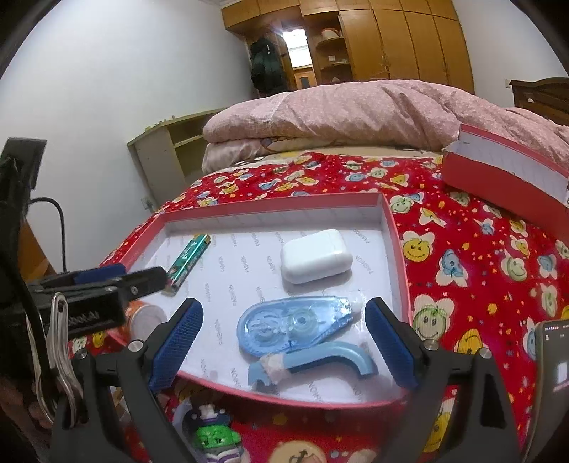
Q: Work out how much farther point (320, 69) lies from the camera than point (152, 167) does.
A: 45.1 inches.
Q: What's the spatial distance between point (320, 69) and point (262, 419)?
A: 133.8 inches.
Q: From where this photo was taken, how far away is point (301, 270)?
A: 6.3 inches.
Q: Which lies at the greater depth: point (323, 86) or point (262, 419)?
A: Point (323, 86).
Q: Range to point (109, 244)?
A: 41.4 inches.
Q: Report the point-to-point distance between point (109, 244) and point (301, 270).
A: 56.2 inches.
Q: Give an estimate of the distance between point (196, 236) and point (152, 167).
A: 52.3 inches.
